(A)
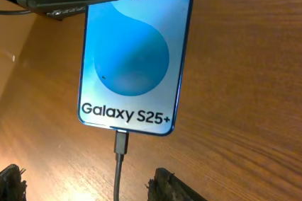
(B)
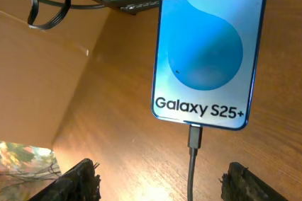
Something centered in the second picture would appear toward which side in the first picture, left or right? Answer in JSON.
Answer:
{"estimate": "left"}
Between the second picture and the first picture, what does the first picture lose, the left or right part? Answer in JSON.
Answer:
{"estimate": "left"}
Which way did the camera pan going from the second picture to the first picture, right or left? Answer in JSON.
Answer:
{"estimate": "right"}
